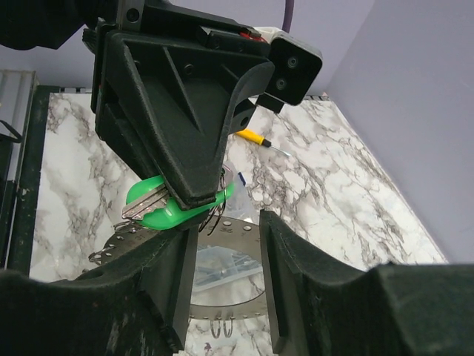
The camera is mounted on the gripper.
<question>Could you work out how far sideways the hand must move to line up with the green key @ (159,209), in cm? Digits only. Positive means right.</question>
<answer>-2.3</answer>
